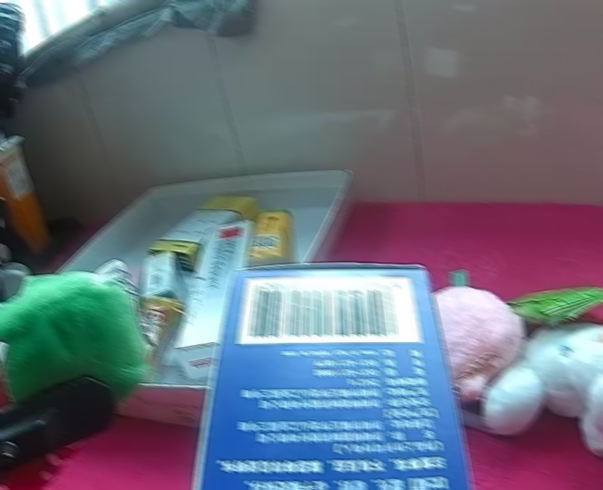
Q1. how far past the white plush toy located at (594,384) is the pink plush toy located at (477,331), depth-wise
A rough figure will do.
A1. 5 centimeters

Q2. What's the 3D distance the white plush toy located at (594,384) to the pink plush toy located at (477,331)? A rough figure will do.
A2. 7 centimeters

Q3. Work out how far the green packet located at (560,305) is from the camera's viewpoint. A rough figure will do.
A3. 22 centimeters

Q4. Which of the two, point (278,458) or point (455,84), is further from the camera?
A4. point (455,84)

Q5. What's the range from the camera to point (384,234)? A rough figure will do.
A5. 43 centimeters

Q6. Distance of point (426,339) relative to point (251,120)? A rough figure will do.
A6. 44 centimeters

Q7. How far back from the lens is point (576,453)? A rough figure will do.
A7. 19 centimeters

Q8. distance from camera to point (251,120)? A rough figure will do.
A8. 50 centimeters

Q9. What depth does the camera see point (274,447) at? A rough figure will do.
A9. 8 centimeters

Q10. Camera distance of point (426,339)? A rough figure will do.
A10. 10 centimeters

